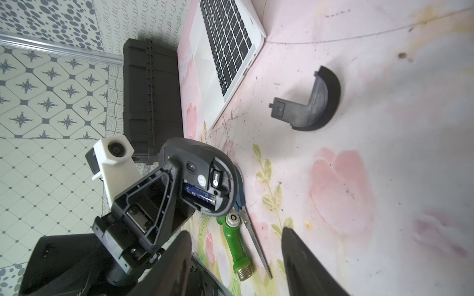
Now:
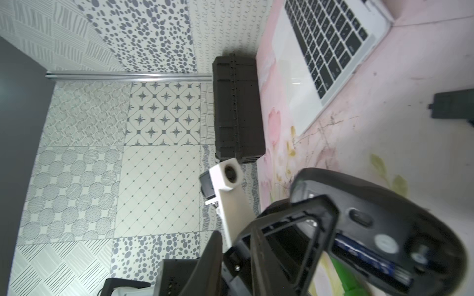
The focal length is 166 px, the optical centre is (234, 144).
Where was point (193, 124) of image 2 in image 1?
[96, 114]
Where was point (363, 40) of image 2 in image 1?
[249, 48]
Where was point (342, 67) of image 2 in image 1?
[237, 69]
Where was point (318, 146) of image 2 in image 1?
[222, 139]
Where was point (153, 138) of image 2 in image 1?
[25, 128]
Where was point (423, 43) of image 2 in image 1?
[280, 58]
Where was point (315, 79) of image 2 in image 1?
[220, 77]
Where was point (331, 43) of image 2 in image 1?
[230, 46]
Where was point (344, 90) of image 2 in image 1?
[239, 89]
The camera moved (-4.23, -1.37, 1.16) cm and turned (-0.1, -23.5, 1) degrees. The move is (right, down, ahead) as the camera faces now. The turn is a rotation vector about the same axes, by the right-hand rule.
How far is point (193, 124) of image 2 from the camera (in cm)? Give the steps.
Match in image 1: (96, 114)
Lens distortion: small
Without the rotation = (96, 114) rotated by (0.1, 23.5, -1) degrees = (185, 121)
Shift in x = 185 - 193 = -8 px, too small to triangulate
Estimated depth ≈ 81.0 cm
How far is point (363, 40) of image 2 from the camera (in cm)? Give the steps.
Match in image 1: (249, 48)
Lens distortion: small, but non-square pixels can throw off triangulation
Estimated depth ≈ 19.7 cm
